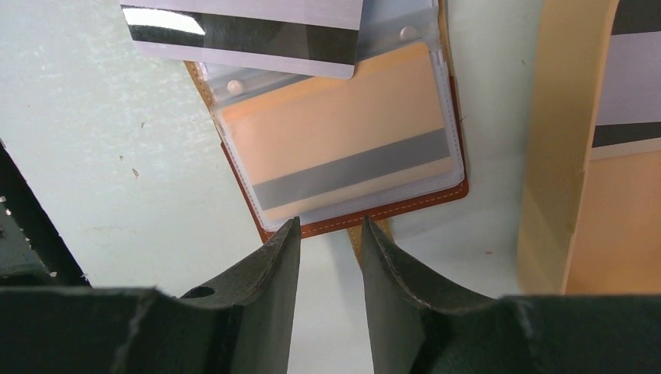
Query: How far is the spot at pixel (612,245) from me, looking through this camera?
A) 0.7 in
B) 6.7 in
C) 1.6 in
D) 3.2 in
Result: B
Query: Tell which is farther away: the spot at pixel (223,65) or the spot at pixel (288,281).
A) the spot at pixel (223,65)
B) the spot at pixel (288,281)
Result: A
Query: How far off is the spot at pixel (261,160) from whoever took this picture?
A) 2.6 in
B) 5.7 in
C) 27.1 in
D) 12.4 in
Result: B
